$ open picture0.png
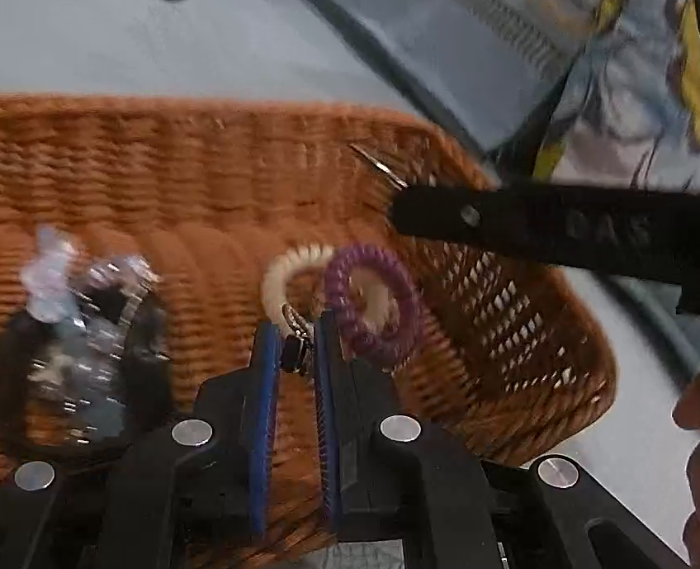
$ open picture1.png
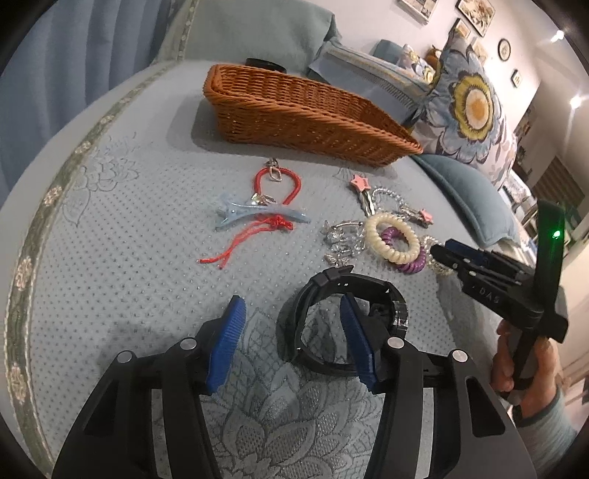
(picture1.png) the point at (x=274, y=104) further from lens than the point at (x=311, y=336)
yes
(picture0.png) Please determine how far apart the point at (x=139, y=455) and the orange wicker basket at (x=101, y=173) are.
approximately 176 millimeters
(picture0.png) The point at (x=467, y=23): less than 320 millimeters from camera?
no
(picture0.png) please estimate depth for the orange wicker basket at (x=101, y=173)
approximately 208 millimeters
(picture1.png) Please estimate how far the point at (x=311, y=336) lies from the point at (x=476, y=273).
approximately 160 millimeters
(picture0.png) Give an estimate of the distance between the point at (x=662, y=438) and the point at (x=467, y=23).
approximately 440 millimeters
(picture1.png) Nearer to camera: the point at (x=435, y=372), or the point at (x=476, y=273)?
the point at (x=435, y=372)
